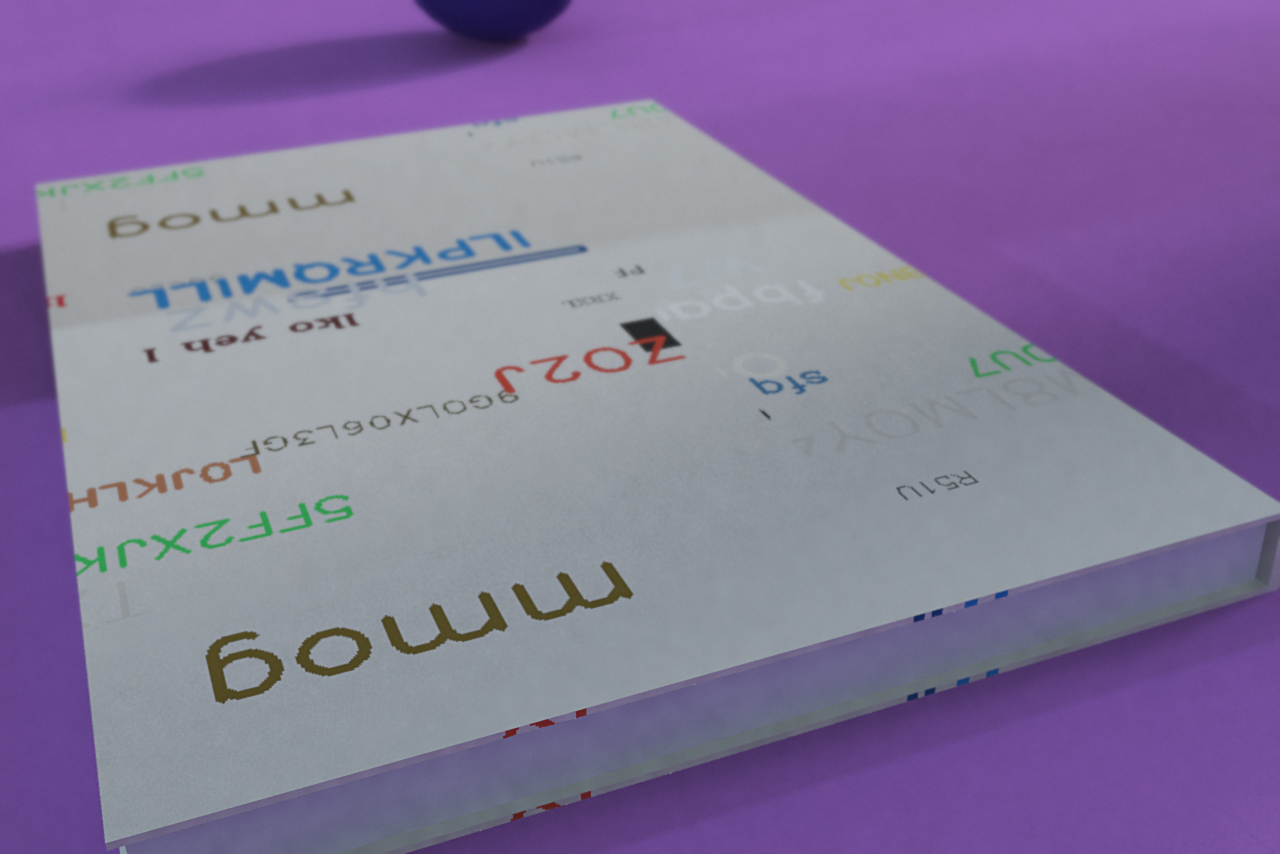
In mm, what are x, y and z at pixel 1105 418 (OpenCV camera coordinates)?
(69, -1, 213)

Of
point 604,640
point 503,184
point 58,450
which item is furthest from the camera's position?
point 503,184

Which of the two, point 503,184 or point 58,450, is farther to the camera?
point 503,184

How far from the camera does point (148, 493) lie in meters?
0.201

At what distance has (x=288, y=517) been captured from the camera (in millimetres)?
194

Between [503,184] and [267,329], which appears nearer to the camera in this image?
[267,329]

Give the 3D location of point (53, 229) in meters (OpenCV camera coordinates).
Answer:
(-0.122, -0.041, 0.296)

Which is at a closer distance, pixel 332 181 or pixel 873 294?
pixel 873 294

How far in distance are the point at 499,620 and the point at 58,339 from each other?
119 mm

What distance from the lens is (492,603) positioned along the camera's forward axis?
176 millimetres

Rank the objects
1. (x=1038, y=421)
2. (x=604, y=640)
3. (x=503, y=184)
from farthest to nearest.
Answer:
(x=503, y=184), (x=1038, y=421), (x=604, y=640)

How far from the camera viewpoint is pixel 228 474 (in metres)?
0.205

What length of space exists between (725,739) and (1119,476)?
0.070m

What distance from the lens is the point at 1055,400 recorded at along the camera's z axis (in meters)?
0.219

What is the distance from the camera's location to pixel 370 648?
6.62 inches

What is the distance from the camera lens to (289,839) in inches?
6.01

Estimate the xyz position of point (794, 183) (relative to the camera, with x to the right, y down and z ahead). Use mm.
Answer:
(38, -60, 350)

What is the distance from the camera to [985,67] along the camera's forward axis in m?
0.440

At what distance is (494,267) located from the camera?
10.70 inches

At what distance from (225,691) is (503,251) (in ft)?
0.443

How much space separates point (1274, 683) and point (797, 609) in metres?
0.061

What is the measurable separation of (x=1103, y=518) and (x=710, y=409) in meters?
0.060

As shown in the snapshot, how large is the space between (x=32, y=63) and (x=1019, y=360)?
375 mm
